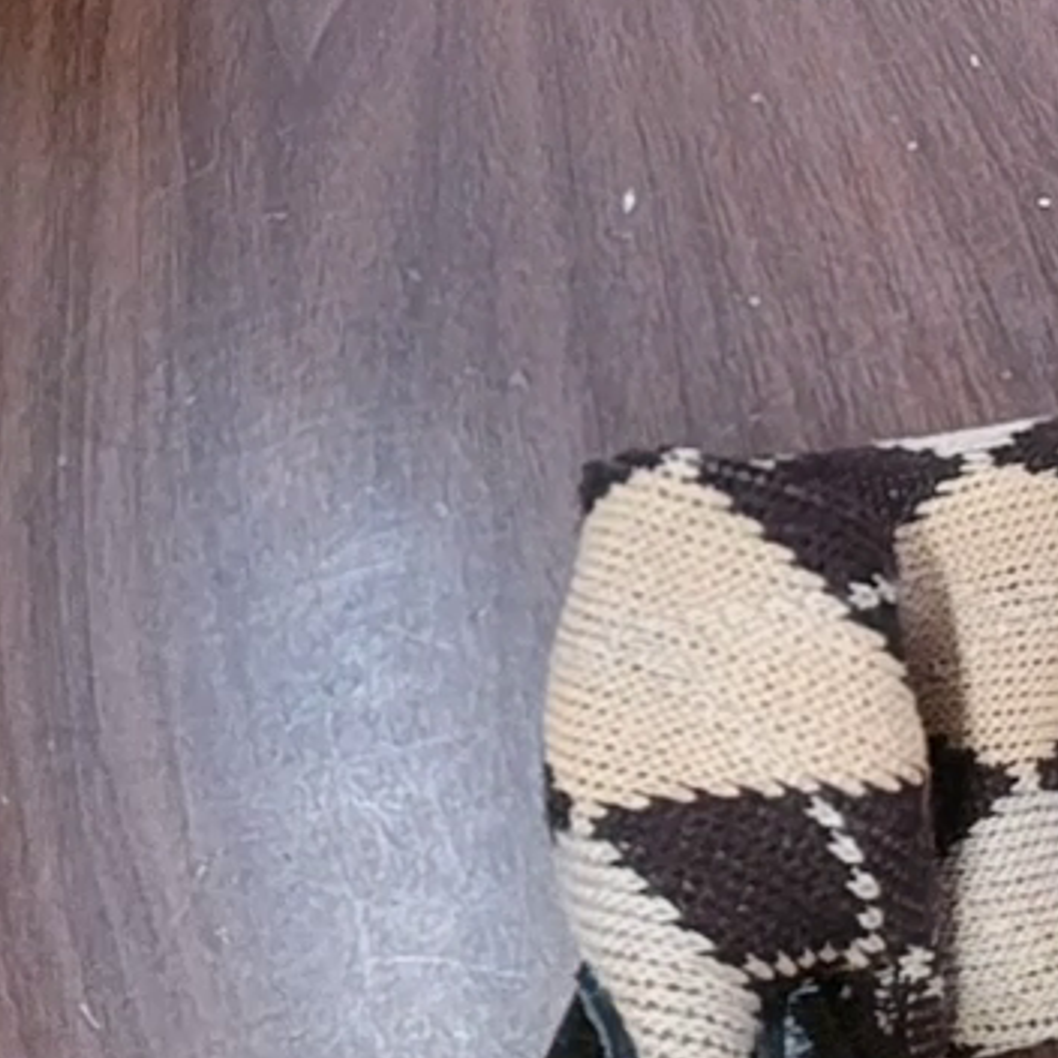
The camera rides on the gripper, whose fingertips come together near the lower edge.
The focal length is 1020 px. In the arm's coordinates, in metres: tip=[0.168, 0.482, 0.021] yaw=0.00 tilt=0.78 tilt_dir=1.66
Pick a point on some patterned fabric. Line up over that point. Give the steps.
Patterned fabric: pixel (993, 728)
Where the gripper would land: (712, 990)
Error right in the picture ~ 0.031 m
Error up in the picture ~ 0.028 m
Picture right, in the arm's axes = (cos(yaw), sin(yaw)) = (cos(0.00), sin(0.00)) = (1.000, 0.000)
Picture up, in the arm's axes = (-sin(yaw), cos(yaw)) = (0.000, 1.000)
Move = error right * picture right + error up * picture up = 0.031 * (1.000, 0.000) + 0.028 * (0.000, 1.000) = (0.031, 0.028) m
New position = tip + move = (0.168, 0.482) + (0.031, 0.028) = (0.199, 0.510) m
Distance to move = sqrt(0.031**2 + 0.028**2) = 0.042 m
Lined up to begin with (within 0.02 m)? 0.042 >= 0.02, so no
